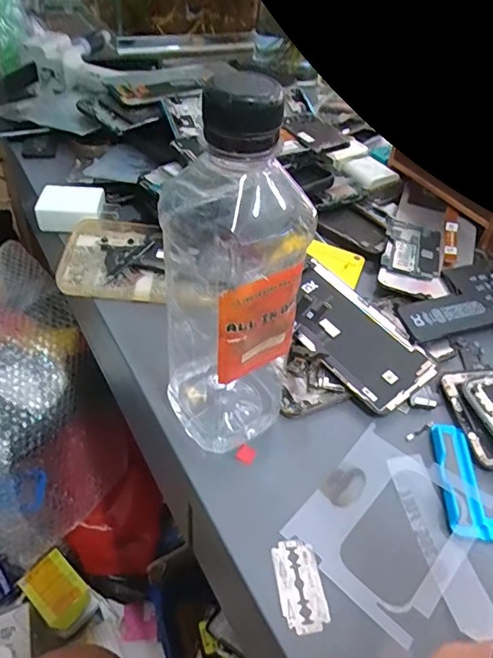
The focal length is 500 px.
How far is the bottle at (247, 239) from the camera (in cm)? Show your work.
Opposite edges: (237, 70), (237, 449)
Actual size ≈ 18.4 cm
Apparent size = 449 − 70 = 379 px
Depth = focal length × actual size / apparent size = 500 × 18.4 / 379 = 24.3 cm
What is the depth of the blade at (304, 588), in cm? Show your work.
Opposite edges: (289, 540), (310, 634)
Actual size ≈ 4.8 cm
Apparent size = √((310 − 289)² + (634 − 540)²) = 96 px
Depth = focal length × actual size / apparent size = 500 × 4.8 / 96 = 25.0 cm
